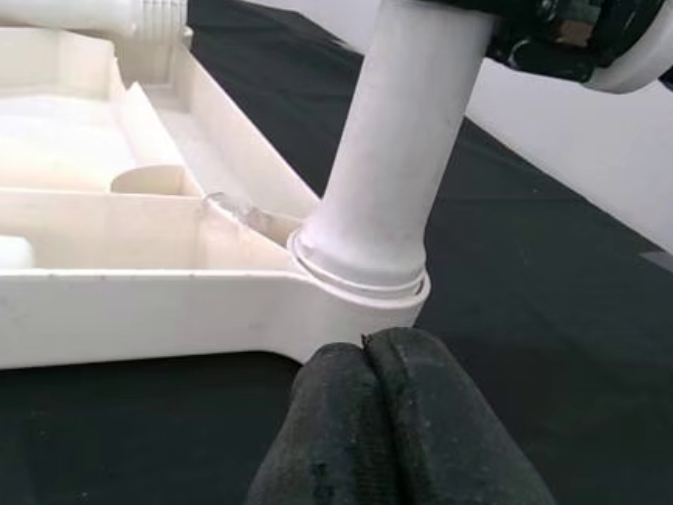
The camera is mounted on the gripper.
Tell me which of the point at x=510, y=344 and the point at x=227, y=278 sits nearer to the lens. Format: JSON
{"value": "point at x=227, y=278"}

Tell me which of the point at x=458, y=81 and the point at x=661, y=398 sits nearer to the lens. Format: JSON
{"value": "point at x=458, y=81"}

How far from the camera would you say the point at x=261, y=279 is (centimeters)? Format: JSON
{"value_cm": 23}

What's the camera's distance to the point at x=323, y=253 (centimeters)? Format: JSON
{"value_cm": 23}

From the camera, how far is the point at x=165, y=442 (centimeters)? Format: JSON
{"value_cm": 20}

